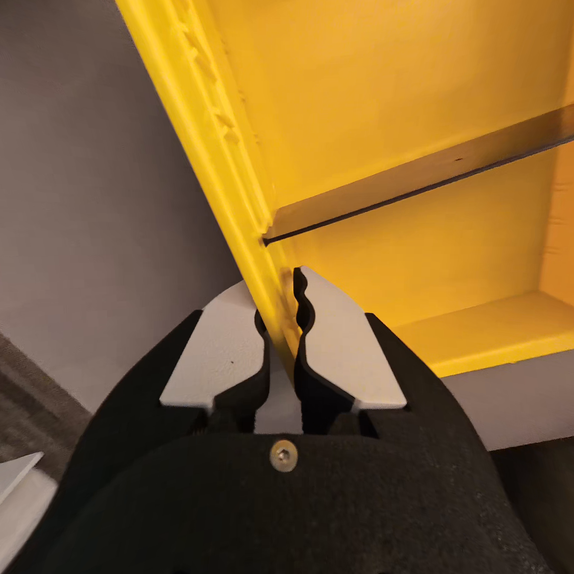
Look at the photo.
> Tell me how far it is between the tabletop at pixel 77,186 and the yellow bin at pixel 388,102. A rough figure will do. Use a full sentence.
distance from the tabletop at pixel 77,186 to the yellow bin at pixel 388,102 is roughly 21 centimetres
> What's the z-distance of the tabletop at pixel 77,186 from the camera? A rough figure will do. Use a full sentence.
Relative to the camera, the tabletop at pixel 77,186 sits at a depth of 17 centimetres.
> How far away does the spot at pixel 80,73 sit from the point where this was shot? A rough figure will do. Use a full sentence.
From where the picture was taken, the spot at pixel 80,73 is about 14 centimetres away.
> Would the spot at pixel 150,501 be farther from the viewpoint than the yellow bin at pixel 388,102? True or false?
false
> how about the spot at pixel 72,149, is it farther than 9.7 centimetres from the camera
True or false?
true
